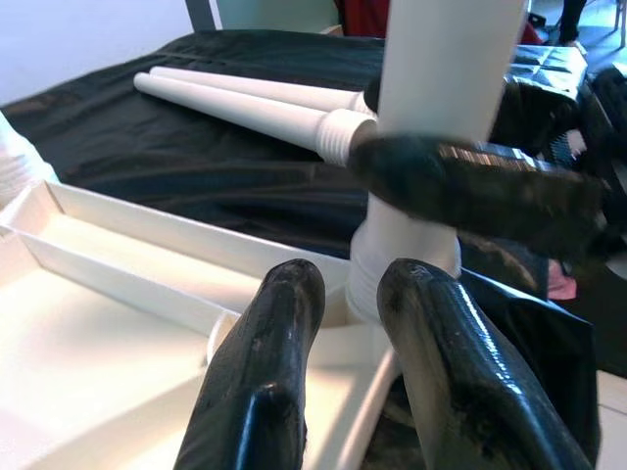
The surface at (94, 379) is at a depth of 19.5 cm.
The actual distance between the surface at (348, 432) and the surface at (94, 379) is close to 12.7 cm.
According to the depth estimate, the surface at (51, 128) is 47.0 cm from the camera.
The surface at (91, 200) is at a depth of 27.6 cm.
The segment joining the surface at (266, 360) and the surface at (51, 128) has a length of 53.0 cm.
